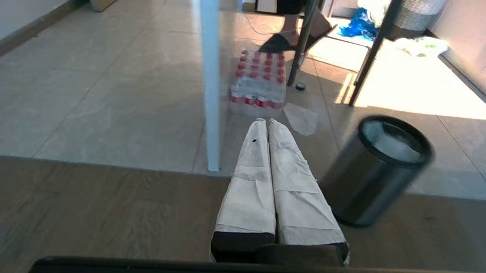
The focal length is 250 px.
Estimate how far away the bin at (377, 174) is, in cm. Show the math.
Actual size ≈ 20.0 cm
Edge pixels: (346, 145), (399, 194)
Size in pixels = sqrt((399 - 346)^2 + (194 - 145)^2) = 72 px
Depth = focal length * actual size / size in pixels = 250 * 20.0 / 72 = 69.4 cm
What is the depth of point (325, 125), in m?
1.191
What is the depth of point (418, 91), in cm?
147.1
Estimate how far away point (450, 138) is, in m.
1.195
